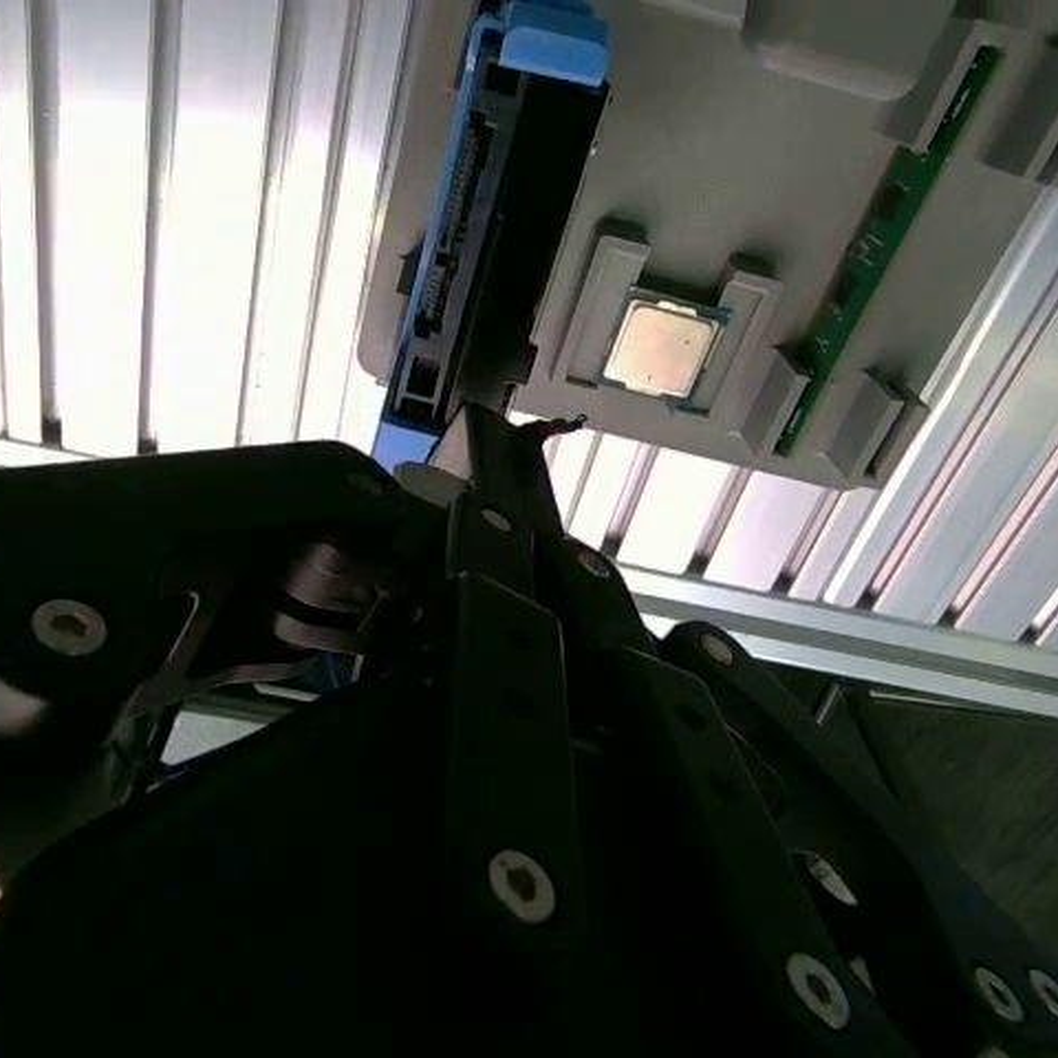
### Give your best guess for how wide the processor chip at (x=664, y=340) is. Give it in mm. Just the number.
32

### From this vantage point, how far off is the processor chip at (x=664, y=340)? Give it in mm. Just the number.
301

